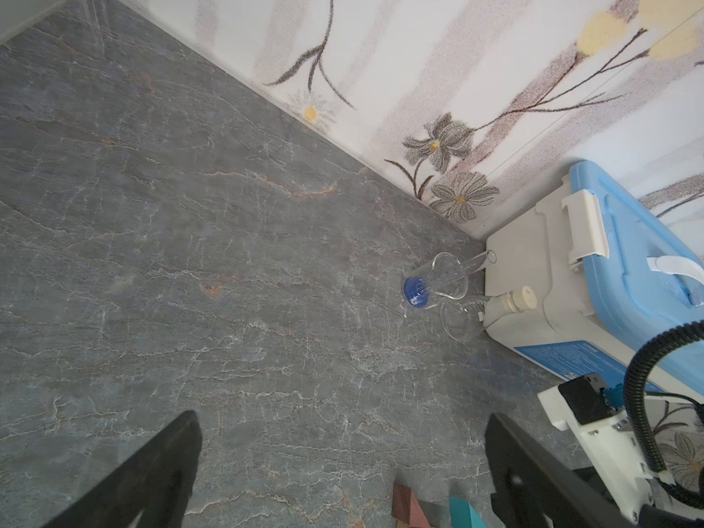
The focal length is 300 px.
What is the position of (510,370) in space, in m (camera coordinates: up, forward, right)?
(-0.154, 0.470, 0.244)

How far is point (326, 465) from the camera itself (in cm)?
29.1

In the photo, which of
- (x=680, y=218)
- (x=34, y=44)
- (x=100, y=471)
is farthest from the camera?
(x=680, y=218)

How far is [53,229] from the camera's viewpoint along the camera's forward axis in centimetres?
24.4

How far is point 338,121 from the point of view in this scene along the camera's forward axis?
45.5 cm

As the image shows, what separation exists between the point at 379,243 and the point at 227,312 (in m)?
0.226

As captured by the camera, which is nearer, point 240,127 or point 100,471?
point 100,471

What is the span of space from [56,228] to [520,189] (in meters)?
0.596

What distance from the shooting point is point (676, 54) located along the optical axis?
333mm

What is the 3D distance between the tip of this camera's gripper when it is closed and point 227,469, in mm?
220

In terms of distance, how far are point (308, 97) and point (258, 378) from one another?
1.209ft

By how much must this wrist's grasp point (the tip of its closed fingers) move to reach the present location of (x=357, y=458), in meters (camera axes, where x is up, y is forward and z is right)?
(-0.140, 0.213, 0.010)

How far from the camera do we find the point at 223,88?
383 mm

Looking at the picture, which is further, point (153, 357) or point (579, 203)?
point (579, 203)

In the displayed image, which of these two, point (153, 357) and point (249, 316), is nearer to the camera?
point (153, 357)

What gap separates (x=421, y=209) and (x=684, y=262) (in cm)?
33.3

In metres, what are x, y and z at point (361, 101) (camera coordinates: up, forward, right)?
(0.220, 0.427, 0.012)

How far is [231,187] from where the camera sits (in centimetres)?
34.1

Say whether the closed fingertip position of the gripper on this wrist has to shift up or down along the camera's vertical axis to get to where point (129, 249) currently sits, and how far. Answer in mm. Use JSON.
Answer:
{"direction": "up", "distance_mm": 63}

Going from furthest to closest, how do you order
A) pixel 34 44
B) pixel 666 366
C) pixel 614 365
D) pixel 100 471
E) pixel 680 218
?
pixel 680 218
pixel 614 365
pixel 666 366
pixel 34 44
pixel 100 471

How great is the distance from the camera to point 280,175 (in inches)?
15.05

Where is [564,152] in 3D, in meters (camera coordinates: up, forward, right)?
(0.150, 0.437, 0.304)

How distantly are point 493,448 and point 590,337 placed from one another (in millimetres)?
372

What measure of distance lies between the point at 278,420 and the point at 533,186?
490 millimetres

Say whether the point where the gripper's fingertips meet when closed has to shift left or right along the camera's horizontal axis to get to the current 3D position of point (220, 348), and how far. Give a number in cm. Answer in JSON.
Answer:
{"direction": "left", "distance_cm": 12.3}

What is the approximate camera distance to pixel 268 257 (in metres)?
0.335

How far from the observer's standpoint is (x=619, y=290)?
32.8 centimetres
